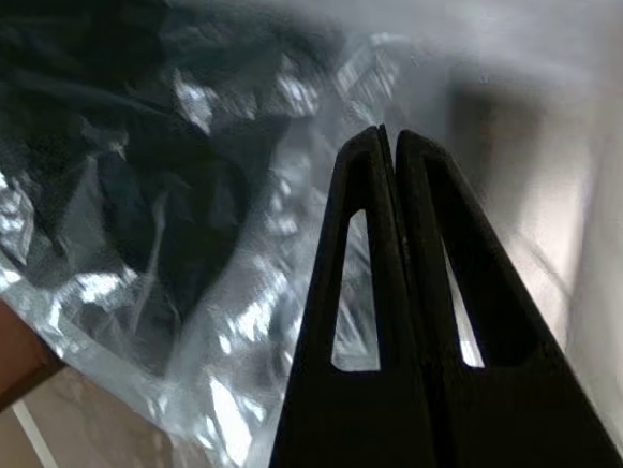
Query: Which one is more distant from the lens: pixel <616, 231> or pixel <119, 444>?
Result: pixel <119, 444>
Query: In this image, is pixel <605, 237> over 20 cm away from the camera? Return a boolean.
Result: true
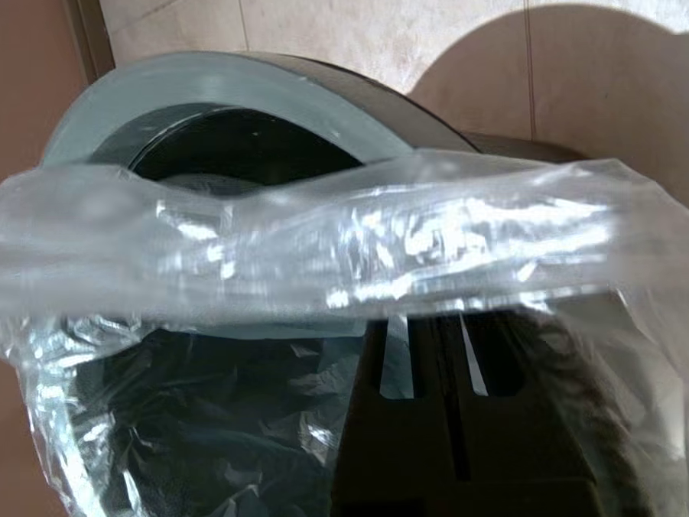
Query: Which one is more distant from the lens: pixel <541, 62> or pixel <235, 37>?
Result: pixel <235, 37>
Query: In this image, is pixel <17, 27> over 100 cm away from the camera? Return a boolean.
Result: false
